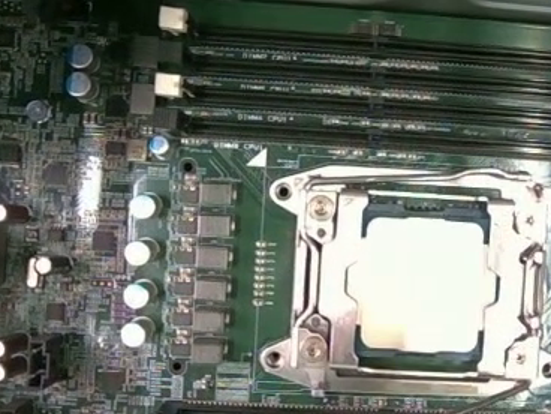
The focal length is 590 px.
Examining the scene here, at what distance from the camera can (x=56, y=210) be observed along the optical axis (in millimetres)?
204

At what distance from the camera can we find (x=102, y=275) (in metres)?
0.20

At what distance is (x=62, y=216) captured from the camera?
204 millimetres

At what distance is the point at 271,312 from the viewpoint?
199 millimetres

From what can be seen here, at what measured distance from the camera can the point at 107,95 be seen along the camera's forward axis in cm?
20.3

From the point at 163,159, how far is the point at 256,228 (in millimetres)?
38

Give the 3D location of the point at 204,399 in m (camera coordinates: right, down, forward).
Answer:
(-0.023, 0.064, 0.201)

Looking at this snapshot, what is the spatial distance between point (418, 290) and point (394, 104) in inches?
2.44

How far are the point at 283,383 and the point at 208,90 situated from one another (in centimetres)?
10.0

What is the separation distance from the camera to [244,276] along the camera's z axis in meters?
0.20

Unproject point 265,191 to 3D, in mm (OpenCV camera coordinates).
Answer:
(-3, -5, 200)

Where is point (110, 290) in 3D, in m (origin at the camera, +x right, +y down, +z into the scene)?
(-0.054, 0.027, 0.203)

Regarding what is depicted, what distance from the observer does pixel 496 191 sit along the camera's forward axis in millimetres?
192

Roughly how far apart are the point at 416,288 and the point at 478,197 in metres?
0.04

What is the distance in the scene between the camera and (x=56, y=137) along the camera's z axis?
20.4cm

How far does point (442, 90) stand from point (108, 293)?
13.0 cm

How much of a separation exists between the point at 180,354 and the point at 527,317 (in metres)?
0.12

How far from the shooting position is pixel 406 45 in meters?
0.20
